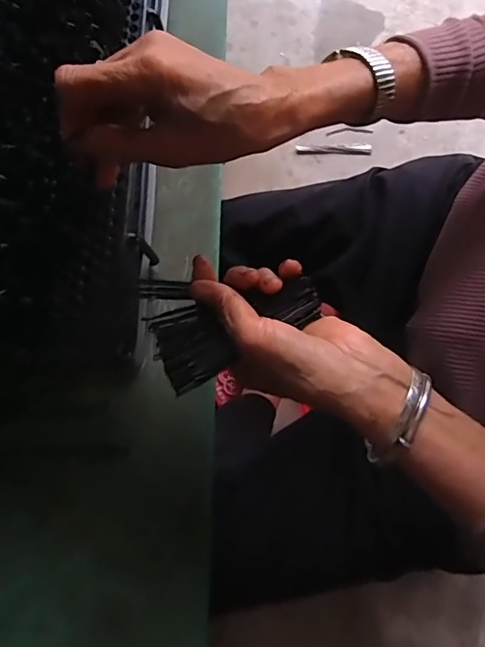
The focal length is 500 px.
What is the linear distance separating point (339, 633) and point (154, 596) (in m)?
0.66

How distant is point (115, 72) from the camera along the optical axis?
0.800 feet

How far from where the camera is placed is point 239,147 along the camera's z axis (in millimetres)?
281

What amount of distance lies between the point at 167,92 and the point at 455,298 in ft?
0.91

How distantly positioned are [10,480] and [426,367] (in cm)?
35.9

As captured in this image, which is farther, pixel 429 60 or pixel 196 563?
pixel 196 563

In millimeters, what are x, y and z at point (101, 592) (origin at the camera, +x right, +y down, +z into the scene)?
(-110, 204, 448)

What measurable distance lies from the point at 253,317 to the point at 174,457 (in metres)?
0.19

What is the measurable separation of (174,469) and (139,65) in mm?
327

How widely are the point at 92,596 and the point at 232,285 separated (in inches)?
10.92

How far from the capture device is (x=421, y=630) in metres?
0.98

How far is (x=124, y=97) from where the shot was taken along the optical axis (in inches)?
10.01

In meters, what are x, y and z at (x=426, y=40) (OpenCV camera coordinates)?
(0.127, -0.195, 0.313)

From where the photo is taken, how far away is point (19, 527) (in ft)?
1.49

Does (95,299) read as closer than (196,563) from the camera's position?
Yes

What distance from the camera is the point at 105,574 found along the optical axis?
1.481ft

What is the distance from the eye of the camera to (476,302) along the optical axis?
1.258 feet

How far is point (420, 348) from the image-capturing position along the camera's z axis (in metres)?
0.43

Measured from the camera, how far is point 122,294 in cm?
39.6

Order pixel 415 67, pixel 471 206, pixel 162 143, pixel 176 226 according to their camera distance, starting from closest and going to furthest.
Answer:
pixel 162 143 < pixel 415 67 < pixel 471 206 < pixel 176 226

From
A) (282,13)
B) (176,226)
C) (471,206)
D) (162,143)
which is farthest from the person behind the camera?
(282,13)

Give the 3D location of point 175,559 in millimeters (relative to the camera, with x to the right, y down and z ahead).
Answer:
(-53, 183, 451)

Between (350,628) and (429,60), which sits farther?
(350,628)
